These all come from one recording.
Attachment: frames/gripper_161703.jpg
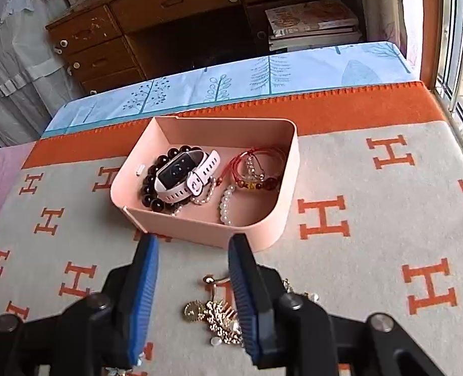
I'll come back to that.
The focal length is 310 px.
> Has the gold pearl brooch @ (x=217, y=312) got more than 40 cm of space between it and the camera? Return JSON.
{"value": false}
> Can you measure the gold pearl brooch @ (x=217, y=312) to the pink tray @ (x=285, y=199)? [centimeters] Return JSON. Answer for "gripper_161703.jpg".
{"value_cm": 11.3}
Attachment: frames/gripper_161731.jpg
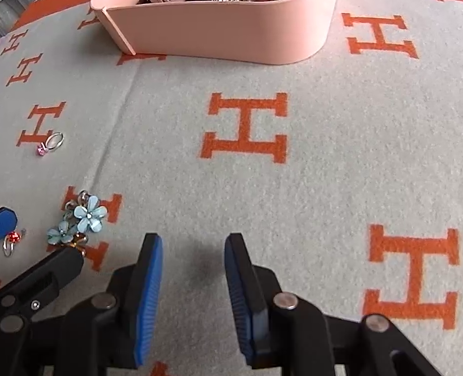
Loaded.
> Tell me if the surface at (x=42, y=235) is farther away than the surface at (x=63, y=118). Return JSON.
{"value": false}
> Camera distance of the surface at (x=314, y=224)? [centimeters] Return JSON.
{"value_cm": 13.2}
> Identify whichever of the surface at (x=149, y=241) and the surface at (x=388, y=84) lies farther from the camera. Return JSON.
{"value": "surface at (x=388, y=84)"}
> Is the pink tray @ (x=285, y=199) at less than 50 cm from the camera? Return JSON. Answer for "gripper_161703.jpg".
{"value": true}
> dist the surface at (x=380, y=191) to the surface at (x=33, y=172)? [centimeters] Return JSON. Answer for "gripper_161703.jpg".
{"value_cm": 51.1}
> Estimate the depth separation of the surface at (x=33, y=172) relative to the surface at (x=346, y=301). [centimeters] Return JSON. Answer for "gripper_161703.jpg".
{"value_cm": 22.3}
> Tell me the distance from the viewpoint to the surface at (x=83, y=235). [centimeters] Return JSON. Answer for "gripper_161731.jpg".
{"value_cm": 15.5}
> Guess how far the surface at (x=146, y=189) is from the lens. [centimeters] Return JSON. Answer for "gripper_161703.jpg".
{"value_cm": 33.7}
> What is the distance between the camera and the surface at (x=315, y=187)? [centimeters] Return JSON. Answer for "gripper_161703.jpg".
{"value_cm": 29.8}
